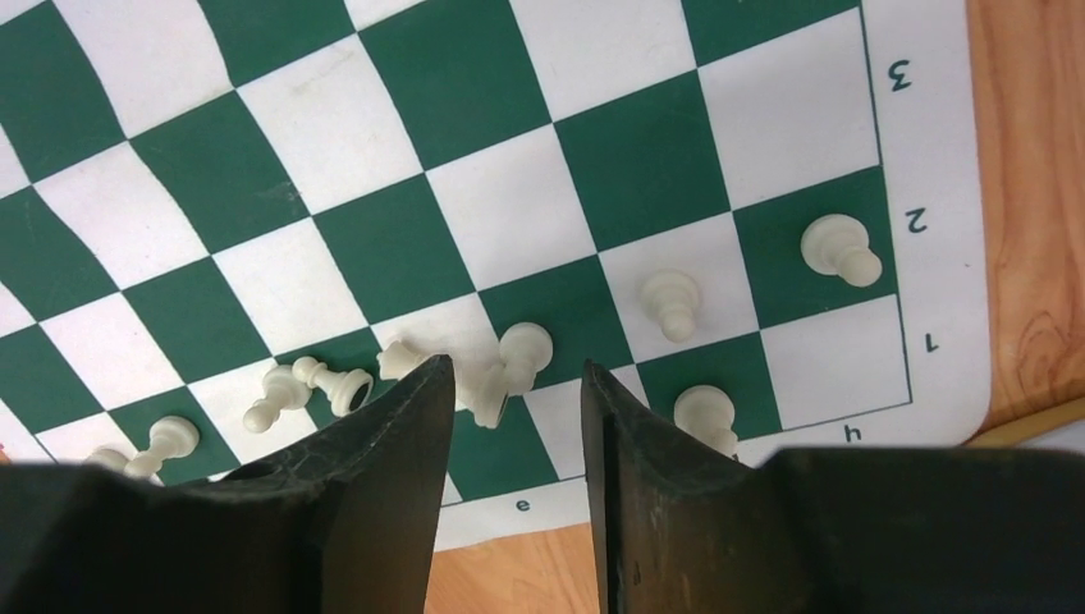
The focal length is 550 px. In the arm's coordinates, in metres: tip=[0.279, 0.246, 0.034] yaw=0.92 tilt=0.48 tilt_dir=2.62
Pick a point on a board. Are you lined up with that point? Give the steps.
Board: pixel (333, 178)
Spot straight below the gripper: (520, 348)
Error right in the picture ≈ -0.051 m
Error up in the picture ≈ 0.048 m
Picture right, in the arm's axes = (cos(yaw), sin(yaw)) = (cos(0.92), sin(0.92)) = (0.606, 0.796)
Picture up, in the arm's axes = (-sin(yaw), cos(yaw)) = (-0.796, 0.606)
Move = error right · picture right + error up · picture up = -0.051 · (0.606, 0.796) + 0.048 · (-0.796, 0.606) = (-0.069, -0.012) m
New position = tip + move = (0.279, 0.246) + (-0.069, -0.012) = (0.210, 0.234) m
Length of the move = √((-0.069)² + (-0.012)²) = 0.070 m
Lined up (within 0.02 m)? 0.070 ≥ 0.02, so no
